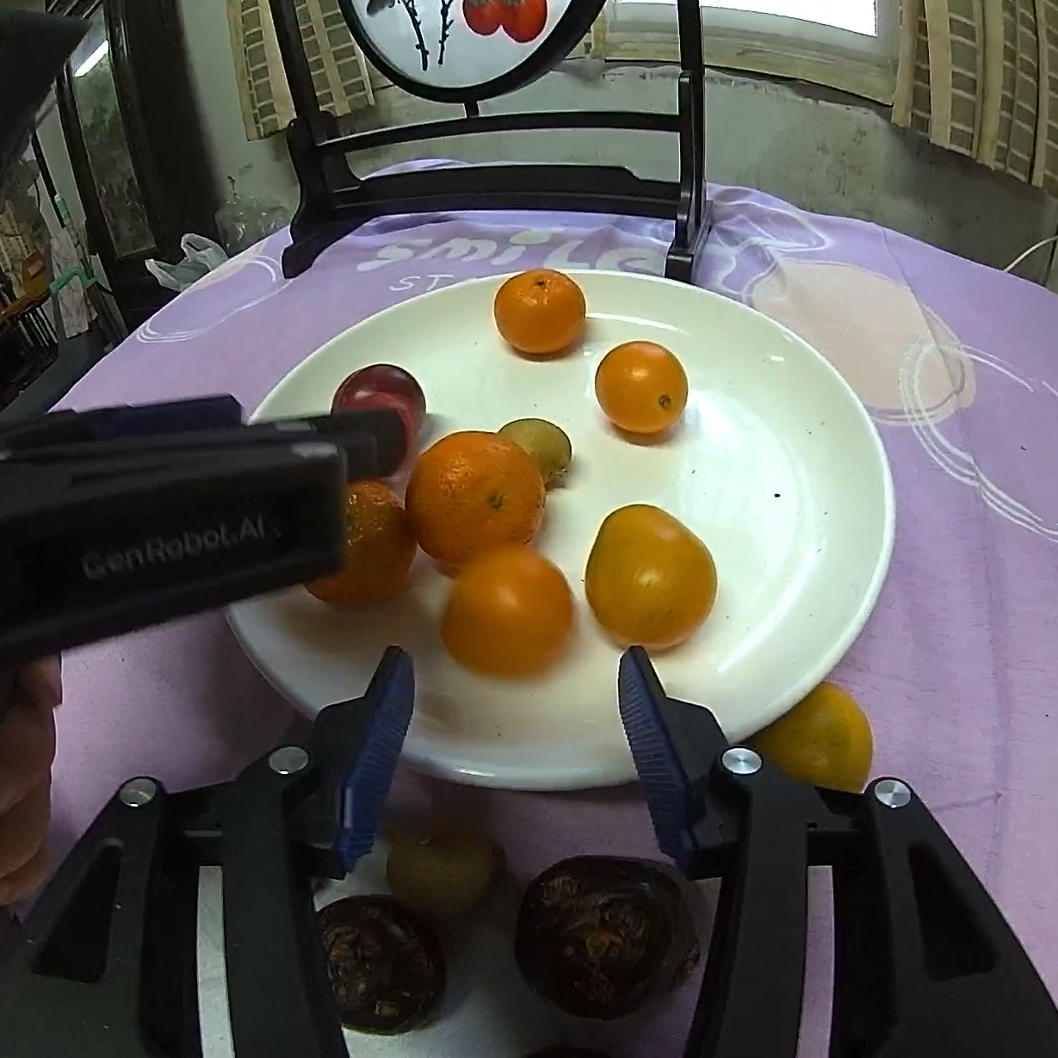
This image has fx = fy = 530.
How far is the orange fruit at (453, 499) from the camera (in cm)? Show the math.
Real size ≈ 4.3 cm
Edge pixels: (407, 515), (539, 471)
Apparent size = √((539 - 407)² + (515 - 471)²) = 139 px
Depth = focal length · real size / apparent size = 530 · 4.3 / 139 = 16.4 cm
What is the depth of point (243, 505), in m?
0.07
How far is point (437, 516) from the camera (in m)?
0.16
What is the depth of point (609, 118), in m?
0.29
